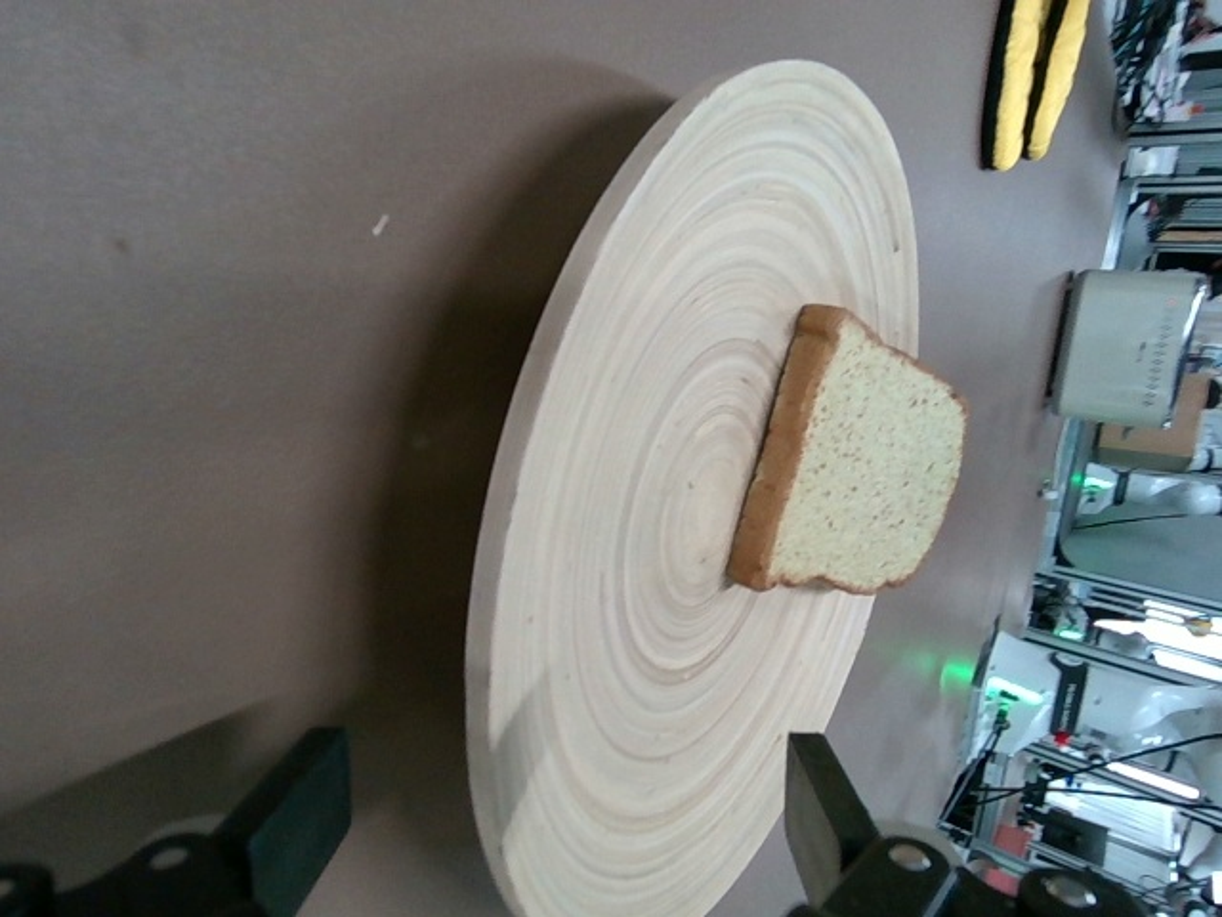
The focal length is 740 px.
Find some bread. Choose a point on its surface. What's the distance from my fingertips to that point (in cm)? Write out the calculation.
Where the fingertips would meet: at (570, 746), depth: about 16.4 cm
Bread: at (860, 461), depth: about 31.7 cm
Forward = object depth - fingertip depth = 31.7 - 16.4 = 15.3 cm
Right of the fingertips: about 11.5 cm
Down from the fingertips: about -6.5 cm
Straight-line distance = sqrt(forward^2 + right^2 + down^2) = sqrt(15.3^2 + 11.5^2 + (-6.5)^2) = 20.2 cm
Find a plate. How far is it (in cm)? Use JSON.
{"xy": [631, 575], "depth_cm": 24.1}
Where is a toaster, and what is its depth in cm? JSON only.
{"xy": [1131, 344], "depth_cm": 117.0}
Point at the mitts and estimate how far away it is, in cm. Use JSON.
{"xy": [1032, 79], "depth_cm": 57.9}
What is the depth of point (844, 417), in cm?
30.3
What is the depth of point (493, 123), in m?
0.177
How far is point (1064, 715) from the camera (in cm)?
115.8
